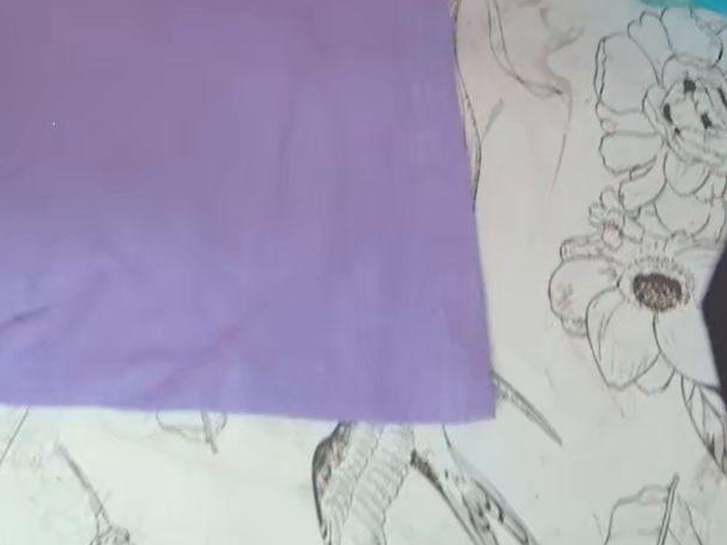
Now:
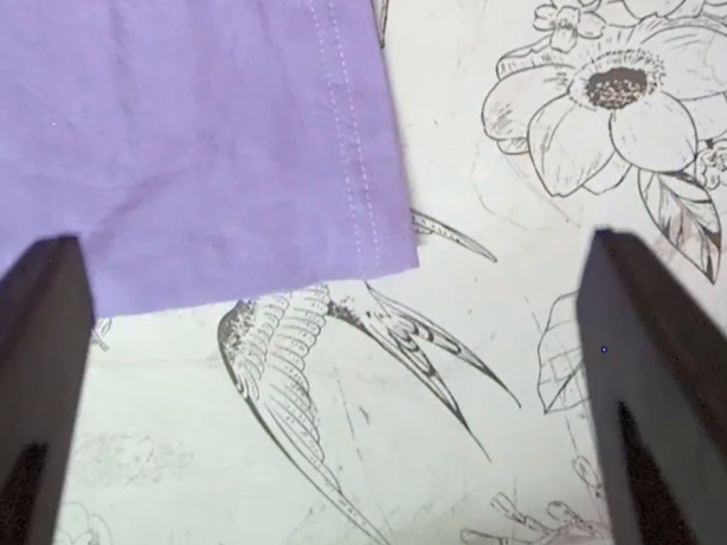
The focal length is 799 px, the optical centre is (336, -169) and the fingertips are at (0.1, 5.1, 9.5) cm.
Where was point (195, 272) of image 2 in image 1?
[312, 381]
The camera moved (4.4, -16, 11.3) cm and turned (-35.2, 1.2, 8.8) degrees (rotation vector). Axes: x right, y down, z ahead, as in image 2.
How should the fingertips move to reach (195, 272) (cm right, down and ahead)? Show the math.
Same point in image 1: (312, 381)
Lens distortion: small
Without the rotation = (312, 381) rotated by (35.2, -1.2, -8.8) degrees = (336, -178)
Disparity in y = -178 − 272 = -450 px
Pixels from centre = -178 − (-169) = -9 px
Depth = (focal length × move down − pixels from centre × move ahead) ÷ disparity = (799 × (-16) − (-9) × 11.3) ÷ (-450) = (-12784 − (-101.7)) ÷ (-450) = -12682.3 ÷ (-450) = 28.2 cm
Right of the camera ≈ -5.0 cm
Down from the camera ≈ 14.5 cm
From the fingertips = (right, down, depth) − fingertips = (-5.0, 14.5, 28.2) − (0.1, 5.1, 9.5) = (-5.1, 9.4, 18.7) cm
Between the fingers? no
